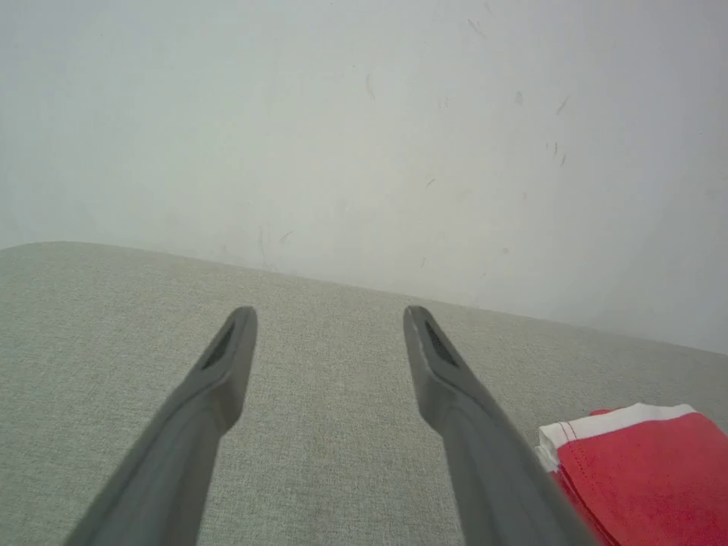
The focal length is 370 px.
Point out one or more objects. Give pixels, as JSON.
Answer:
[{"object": "garment", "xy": [664, 478]}]

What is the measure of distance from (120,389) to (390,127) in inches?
17.34

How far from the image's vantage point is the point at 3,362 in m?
0.241

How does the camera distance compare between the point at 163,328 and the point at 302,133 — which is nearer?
the point at 163,328

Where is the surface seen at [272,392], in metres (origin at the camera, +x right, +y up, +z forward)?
(-0.065, -0.084, 0.263)

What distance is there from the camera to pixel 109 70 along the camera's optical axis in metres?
0.462

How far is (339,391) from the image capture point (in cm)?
27.7

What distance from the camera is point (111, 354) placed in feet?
0.868

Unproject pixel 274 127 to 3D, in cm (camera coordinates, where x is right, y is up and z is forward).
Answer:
(-12.4, 20.2, 50.9)

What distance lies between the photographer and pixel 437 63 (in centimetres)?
48.2

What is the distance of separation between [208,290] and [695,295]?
80.7 cm

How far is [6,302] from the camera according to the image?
0.987 feet

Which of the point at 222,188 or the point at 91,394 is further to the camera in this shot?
the point at 222,188

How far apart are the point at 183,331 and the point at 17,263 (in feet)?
0.753

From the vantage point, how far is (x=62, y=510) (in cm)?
17.2

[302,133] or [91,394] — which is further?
[302,133]

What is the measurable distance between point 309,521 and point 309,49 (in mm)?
499

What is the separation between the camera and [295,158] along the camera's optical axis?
20.86 inches
